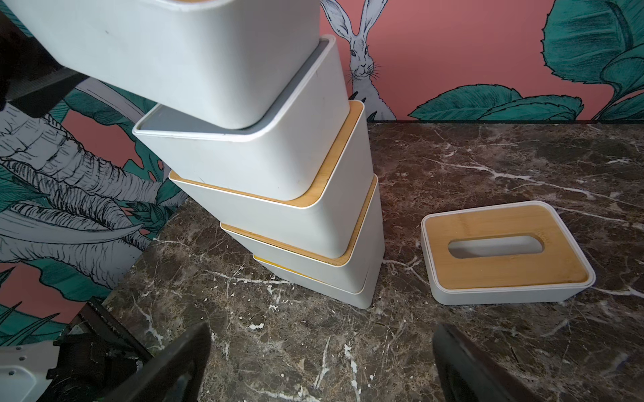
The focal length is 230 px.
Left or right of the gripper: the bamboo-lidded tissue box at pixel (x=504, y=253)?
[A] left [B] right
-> B
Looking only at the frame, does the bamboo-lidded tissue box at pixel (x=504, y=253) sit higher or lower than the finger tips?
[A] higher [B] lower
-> A
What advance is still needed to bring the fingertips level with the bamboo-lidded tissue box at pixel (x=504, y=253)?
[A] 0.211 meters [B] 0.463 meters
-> A
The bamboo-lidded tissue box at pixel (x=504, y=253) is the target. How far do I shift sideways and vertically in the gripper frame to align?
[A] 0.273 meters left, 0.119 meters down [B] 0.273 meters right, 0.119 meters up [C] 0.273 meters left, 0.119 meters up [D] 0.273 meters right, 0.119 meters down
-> D
